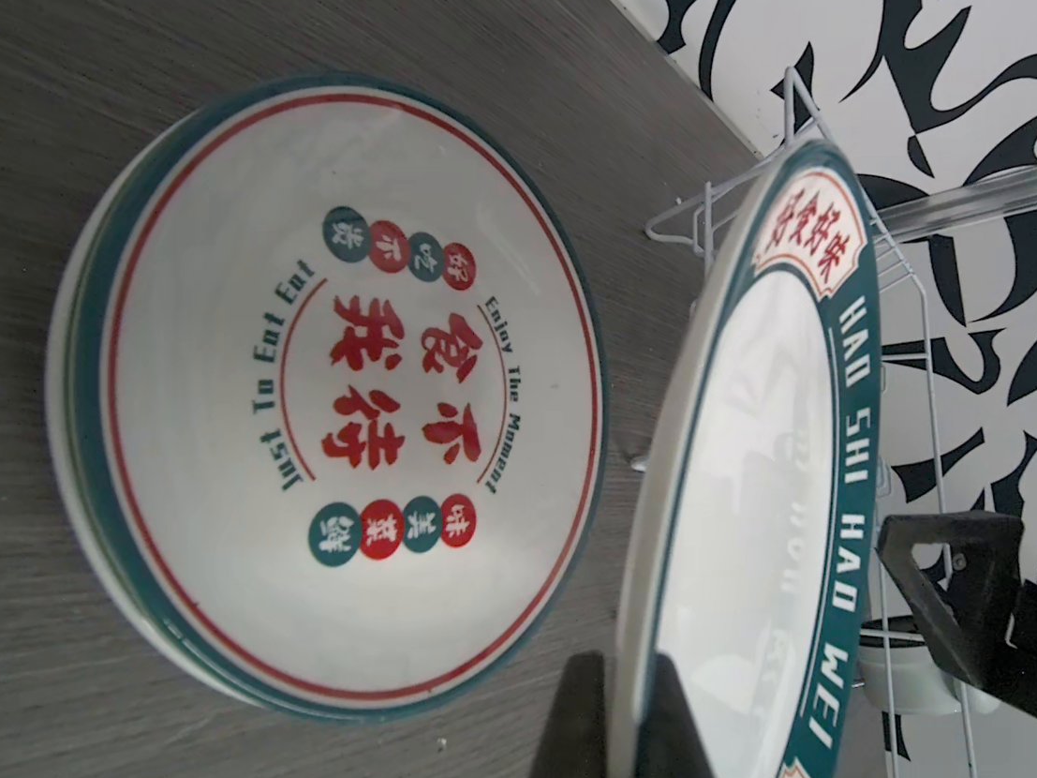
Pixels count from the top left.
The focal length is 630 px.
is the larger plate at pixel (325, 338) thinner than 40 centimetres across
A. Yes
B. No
A.
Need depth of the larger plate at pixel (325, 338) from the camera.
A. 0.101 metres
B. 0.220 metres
B.
